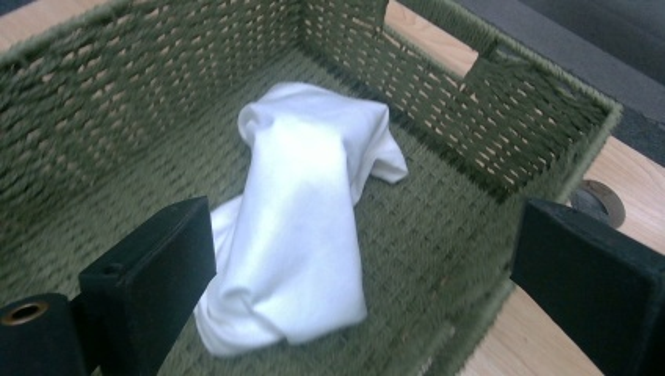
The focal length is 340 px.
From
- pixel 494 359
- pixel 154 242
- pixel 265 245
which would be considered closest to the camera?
pixel 154 242

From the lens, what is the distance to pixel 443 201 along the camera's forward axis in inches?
11.19

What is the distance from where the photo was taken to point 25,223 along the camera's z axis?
23.8cm

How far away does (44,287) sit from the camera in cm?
23.2

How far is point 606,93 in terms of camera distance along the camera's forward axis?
119.0 cm

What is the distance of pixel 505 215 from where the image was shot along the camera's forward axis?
9.63 inches

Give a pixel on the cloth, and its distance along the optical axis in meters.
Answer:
[306, 218], 0.200 meters

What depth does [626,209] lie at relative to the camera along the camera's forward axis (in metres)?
0.30

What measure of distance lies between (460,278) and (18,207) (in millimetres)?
298

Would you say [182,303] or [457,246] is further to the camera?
[457,246]

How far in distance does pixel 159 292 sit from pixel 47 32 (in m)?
0.19

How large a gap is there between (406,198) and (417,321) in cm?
9.7

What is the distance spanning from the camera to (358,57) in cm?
31.1

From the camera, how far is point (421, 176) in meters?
0.29

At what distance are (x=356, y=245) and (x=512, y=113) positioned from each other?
0.479ft

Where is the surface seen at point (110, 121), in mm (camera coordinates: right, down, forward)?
(-155, -46, 236)

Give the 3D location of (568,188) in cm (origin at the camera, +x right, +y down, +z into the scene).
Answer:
(11.5, 0.1, 16.4)

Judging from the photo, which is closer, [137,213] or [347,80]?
[137,213]
